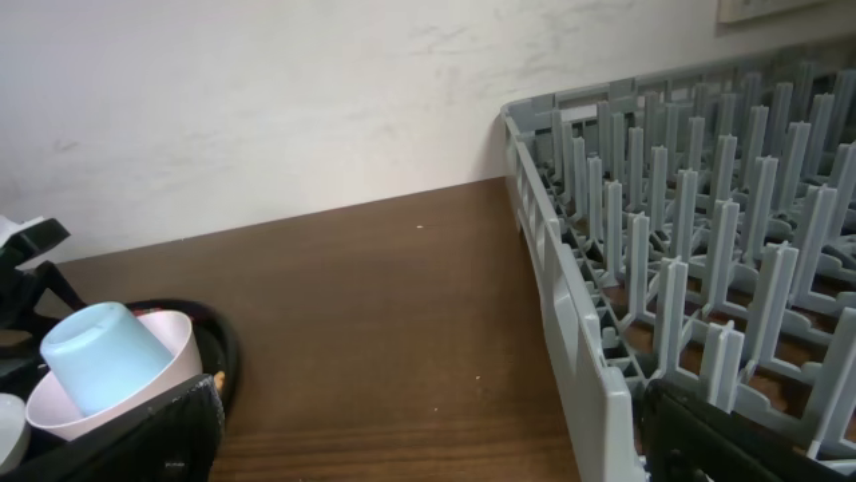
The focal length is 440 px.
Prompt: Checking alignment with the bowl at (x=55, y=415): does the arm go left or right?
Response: The answer is left.

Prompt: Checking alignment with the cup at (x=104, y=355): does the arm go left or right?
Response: The answer is left.

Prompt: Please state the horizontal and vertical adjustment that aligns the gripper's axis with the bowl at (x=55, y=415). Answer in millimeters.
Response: Move the gripper 269 millimeters to the left and 175 millimeters down.

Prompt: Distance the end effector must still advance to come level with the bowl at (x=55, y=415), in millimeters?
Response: Estimated 158 millimeters.

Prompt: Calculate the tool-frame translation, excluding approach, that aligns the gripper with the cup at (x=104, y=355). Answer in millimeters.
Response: To center the cup at (x=104, y=355) on the tool axis, the gripper moves 232 millimeters to the left and 134 millimeters down.

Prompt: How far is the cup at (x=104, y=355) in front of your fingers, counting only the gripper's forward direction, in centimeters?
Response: Still 17.4 centimeters.

